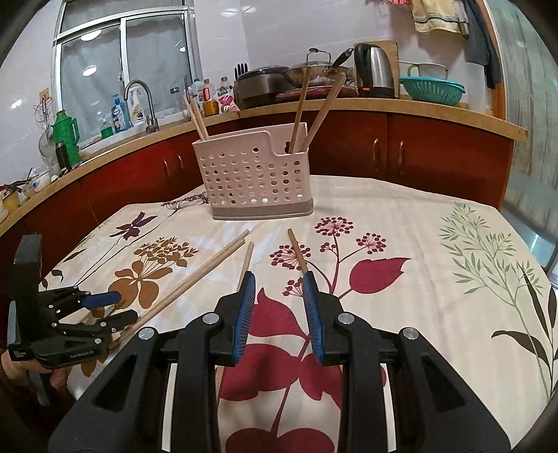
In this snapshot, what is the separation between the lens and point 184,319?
0.20 m

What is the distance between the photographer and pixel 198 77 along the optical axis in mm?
1255

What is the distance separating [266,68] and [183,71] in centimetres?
83.9

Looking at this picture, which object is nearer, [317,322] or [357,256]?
[317,322]

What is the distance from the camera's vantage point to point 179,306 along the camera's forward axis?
0.22 metres

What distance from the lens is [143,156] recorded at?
2.304ft

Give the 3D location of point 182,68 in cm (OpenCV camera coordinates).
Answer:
(-75.9, -121.7, 122.3)

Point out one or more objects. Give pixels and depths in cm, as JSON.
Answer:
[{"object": "pink perforated utensil holder", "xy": [256, 174], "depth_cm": 32.7}, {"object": "kettle", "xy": [375, 71], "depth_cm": 55.8}, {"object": "red-cabinet counter", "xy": [418, 139], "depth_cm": 46.0}, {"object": "table", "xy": [435, 244], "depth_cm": 24.4}]

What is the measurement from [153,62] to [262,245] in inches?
68.16

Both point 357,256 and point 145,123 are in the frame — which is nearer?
point 357,256

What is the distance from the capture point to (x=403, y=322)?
164 millimetres

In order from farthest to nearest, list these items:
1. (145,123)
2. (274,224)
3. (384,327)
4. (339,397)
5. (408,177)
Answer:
(145,123) > (408,177) > (274,224) > (384,327) > (339,397)

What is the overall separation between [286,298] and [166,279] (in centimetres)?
17.1

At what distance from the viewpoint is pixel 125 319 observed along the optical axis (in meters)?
0.18

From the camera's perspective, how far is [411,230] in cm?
28.0

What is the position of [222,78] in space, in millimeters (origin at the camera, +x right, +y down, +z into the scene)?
(-371, -952, 1127)

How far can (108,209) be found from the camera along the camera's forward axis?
0.66 metres

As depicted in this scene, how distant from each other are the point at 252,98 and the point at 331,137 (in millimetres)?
607
